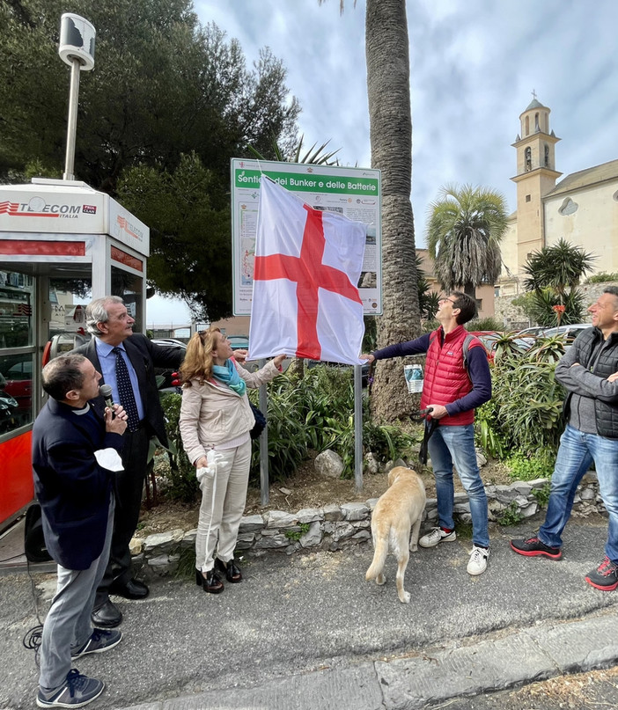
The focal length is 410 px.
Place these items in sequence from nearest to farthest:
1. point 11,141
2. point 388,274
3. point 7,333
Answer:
point 7,333 → point 388,274 → point 11,141

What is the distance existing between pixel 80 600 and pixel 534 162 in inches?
2409

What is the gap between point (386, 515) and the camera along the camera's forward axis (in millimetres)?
2713

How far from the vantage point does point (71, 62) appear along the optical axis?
12.8ft

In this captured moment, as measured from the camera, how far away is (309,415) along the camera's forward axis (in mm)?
4609

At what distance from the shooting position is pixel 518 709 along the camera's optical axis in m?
1.97

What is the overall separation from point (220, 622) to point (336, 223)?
10.6ft

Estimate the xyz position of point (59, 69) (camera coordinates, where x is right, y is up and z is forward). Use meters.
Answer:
(-5.71, 6.54, 9.34)

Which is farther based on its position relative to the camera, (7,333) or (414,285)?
(414,285)

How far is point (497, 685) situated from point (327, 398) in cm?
321

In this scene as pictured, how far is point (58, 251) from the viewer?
326cm

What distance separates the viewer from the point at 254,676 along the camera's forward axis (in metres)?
2.18

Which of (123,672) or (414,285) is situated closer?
(123,672)

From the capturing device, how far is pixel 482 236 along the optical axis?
25.5 meters

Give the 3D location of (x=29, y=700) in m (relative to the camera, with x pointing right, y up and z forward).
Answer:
(-1.39, -1.72, 2.03)

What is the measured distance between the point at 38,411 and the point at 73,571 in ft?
8.81

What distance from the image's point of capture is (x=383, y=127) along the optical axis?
5457 millimetres

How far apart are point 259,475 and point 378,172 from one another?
3183 millimetres

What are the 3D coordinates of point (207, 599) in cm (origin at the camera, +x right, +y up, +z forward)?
(-69, -167, 279)

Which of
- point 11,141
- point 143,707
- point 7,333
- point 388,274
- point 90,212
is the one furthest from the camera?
point 11,141

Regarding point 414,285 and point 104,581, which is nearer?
point 104,581

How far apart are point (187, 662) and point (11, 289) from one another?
142 inches

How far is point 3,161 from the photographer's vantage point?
35.7 feet
